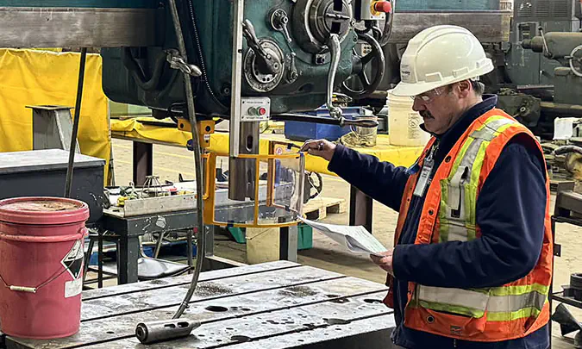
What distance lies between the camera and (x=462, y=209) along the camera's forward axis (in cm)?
218

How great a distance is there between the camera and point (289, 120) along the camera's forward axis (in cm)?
248

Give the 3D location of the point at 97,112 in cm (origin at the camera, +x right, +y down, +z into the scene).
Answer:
(-129, -42, 638)

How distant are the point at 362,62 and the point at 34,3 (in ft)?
2.67

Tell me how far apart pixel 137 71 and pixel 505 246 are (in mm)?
917

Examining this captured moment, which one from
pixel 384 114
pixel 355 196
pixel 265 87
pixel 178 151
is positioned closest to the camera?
pixel 265 87

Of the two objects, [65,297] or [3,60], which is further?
[3,60]

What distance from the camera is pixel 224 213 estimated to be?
14.0 ft

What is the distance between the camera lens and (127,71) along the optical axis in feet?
7.38

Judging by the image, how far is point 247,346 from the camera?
2.38 meters

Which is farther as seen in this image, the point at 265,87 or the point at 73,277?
the point at 73,277

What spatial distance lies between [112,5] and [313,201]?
15.2 feet

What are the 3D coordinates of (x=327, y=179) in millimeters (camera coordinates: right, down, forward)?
(348, 50, 9141)

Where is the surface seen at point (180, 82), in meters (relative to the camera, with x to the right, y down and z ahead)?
(-0.25, -0.21, 2.12)

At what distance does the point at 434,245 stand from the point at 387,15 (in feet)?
1.83

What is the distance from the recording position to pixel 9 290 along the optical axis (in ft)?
7.97

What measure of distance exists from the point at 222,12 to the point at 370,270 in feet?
12.7

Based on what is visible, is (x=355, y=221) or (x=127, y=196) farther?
(x=355, y=221)

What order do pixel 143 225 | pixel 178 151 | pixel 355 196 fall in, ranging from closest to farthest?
pixel 143 225 → pixel 355 196 → pixel 178 151

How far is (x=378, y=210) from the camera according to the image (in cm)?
761

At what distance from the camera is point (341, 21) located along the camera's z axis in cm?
211

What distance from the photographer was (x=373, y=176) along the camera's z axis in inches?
104

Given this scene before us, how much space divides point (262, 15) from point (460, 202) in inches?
24.4
